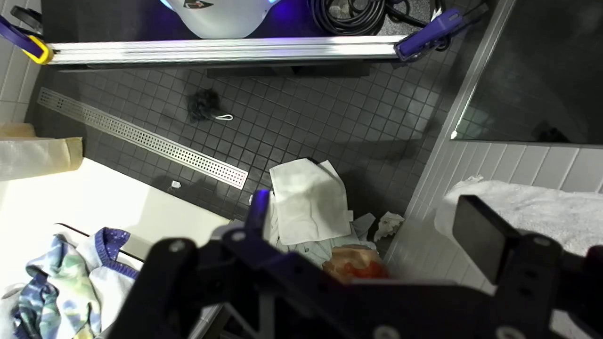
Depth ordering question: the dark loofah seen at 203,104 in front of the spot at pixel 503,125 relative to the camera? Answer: Nope
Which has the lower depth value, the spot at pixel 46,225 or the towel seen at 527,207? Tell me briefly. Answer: The towel seen at 527,207 is closer.
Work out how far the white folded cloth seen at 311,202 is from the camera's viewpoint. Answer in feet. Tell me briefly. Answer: Roughly 4.2ft.
